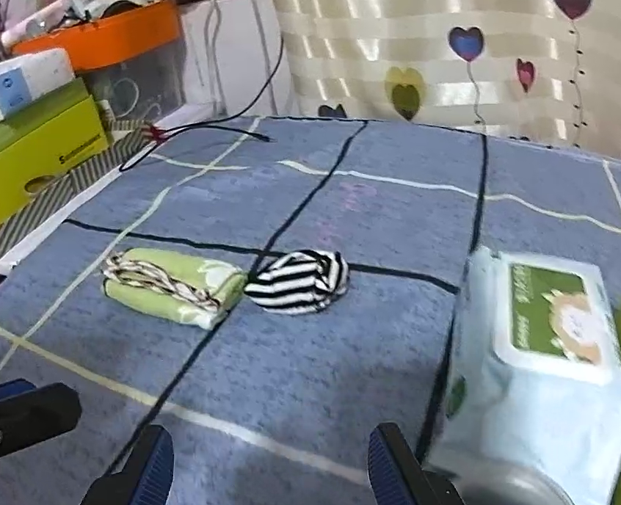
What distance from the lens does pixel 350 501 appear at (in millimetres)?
207

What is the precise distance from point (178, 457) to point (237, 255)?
190 millimetres

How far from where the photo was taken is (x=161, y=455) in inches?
3.82

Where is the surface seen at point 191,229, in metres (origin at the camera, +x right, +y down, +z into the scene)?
(-0.115, -0.024, 0.431)

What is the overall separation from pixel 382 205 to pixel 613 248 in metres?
0.229

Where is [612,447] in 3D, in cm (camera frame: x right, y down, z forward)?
(14.4, 8.3, 16.1)

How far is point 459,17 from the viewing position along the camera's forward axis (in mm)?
499

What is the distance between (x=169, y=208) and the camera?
0.468 metres

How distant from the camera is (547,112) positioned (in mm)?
576

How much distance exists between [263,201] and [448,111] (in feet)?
0.967

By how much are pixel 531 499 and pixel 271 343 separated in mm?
200

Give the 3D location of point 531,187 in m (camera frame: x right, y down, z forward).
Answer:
(0.237, -0.076, 0.442)

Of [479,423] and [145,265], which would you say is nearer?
[479,423]

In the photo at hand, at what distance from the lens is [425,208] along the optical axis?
1.379 feet

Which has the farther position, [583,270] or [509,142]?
[509,142]

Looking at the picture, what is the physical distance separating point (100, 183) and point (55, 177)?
0.240 feet

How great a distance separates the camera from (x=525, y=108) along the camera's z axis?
0.563 m

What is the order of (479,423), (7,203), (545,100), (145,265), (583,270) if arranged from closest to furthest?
(479,423) → (583,270) → (145,265) → (7,203) → (545,100)

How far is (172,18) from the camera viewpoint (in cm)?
68.9

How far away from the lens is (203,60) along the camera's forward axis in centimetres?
76.6

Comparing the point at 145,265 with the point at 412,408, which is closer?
the point at 412,408

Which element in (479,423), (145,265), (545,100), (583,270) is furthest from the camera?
(545,100)

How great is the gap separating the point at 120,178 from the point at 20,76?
211mm
